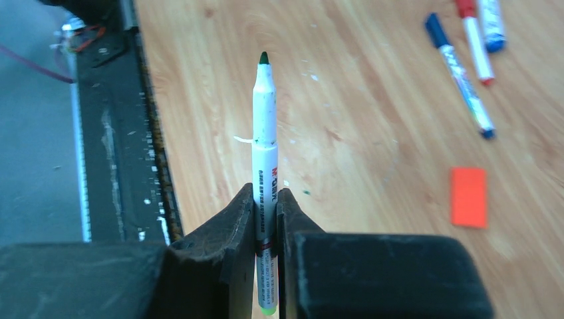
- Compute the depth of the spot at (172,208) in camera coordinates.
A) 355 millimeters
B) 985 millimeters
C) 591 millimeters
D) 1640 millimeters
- A
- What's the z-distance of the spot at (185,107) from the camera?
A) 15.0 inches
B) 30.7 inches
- A
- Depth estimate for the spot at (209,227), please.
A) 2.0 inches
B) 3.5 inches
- B
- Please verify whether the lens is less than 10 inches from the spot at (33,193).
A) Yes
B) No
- B
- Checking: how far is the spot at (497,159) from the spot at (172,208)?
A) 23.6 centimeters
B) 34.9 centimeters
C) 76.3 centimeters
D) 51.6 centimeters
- B
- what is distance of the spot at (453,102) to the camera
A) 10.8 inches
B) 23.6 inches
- A
